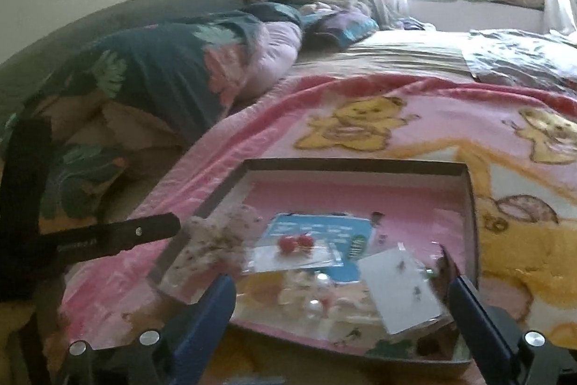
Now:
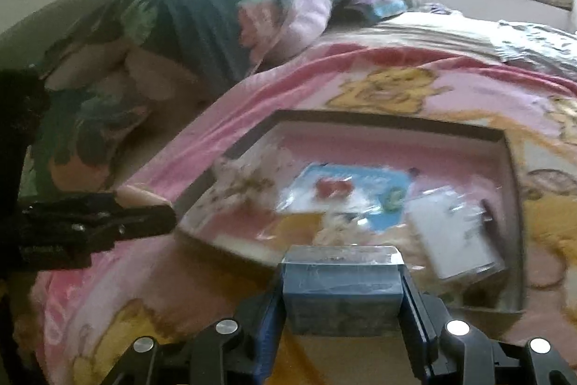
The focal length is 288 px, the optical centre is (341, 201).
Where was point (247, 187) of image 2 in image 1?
[218, 245]
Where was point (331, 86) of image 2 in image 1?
[300, 124]
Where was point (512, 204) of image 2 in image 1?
[471, 245]
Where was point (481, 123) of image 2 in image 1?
[446, 154]
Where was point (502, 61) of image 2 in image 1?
[473, 77]
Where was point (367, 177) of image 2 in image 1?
[330, 227]
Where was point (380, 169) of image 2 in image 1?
[344, 216]
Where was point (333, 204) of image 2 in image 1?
[296, 260]
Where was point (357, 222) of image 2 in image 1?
[318, 277]
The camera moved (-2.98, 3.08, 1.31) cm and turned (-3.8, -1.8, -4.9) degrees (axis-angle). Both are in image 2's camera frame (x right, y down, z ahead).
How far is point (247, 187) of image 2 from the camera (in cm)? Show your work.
In image 1: (218, 245)
Lens distortion: too large to triangulate
Depth by eye ≈ 27.5 cm
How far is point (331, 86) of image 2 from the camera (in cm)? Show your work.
In image 1: (300, 124)
Lens distortion: too large to triangulate
Depth by eye ≈ 52.0 cm
